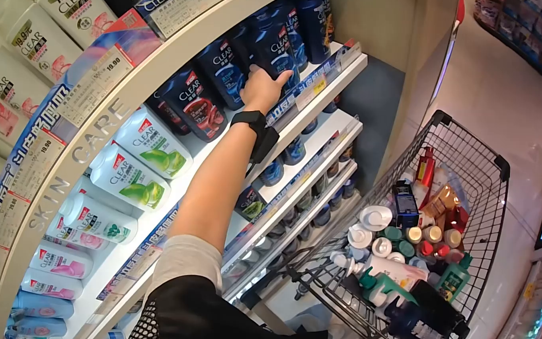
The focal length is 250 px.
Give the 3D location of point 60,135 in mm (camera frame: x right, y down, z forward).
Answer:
(-230, -44, 193)

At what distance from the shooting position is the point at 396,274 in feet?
1.870

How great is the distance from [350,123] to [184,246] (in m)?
0.708

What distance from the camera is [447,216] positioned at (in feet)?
2.147

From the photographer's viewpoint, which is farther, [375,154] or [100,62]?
[375,154]

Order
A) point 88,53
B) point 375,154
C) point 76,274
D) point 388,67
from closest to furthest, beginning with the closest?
1. point 88,53
2. point 76,274
3. point 388,67
4. point 375,154

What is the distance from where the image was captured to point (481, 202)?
684 mm

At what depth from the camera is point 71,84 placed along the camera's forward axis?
17.9 centimetres

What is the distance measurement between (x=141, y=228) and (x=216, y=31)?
0.447m

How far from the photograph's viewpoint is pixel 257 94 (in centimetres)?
40.7

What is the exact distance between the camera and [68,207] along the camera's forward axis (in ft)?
1.130

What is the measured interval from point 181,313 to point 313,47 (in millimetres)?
591

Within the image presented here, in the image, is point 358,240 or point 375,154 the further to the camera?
point 375,154

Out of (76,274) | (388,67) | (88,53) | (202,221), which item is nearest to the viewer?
(88,53)

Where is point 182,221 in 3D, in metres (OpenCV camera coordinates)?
(-0.103, 0.060, 0.269)

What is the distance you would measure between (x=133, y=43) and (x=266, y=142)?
0.899 feet

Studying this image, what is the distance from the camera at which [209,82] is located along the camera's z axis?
0.476 metres

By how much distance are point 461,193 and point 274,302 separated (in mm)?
1191

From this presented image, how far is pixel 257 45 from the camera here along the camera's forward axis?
0.409 m

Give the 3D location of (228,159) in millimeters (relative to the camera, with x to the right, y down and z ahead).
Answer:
(-56, -14, 326)

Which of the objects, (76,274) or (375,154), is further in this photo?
(375,154)

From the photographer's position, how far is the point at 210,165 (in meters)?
0.315

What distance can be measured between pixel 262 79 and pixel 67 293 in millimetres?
702
